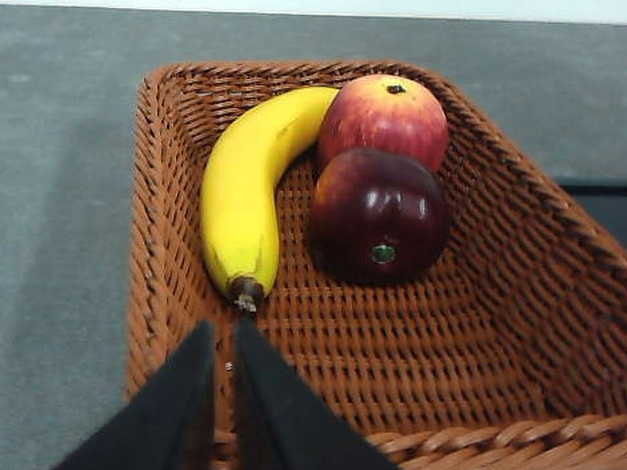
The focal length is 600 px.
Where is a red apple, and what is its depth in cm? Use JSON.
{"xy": [384, 115], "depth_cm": 32.0}
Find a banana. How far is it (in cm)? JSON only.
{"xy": [243, 192], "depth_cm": 29.0}
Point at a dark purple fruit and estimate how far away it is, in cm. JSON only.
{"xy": [378, 211], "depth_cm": 27.3}
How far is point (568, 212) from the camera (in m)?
0.266
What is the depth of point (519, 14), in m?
0.726
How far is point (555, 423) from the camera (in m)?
0.174
